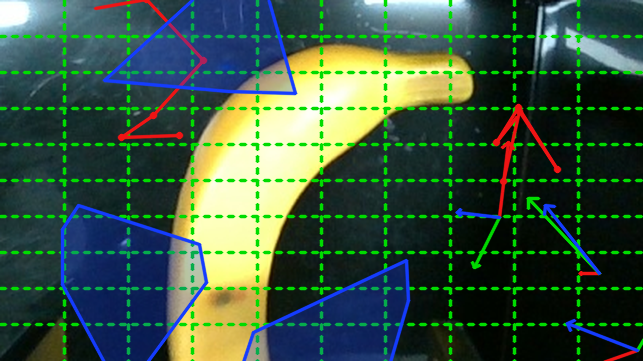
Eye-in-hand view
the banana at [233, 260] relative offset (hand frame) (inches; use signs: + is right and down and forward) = [-0.2, -0.7, 1.2]
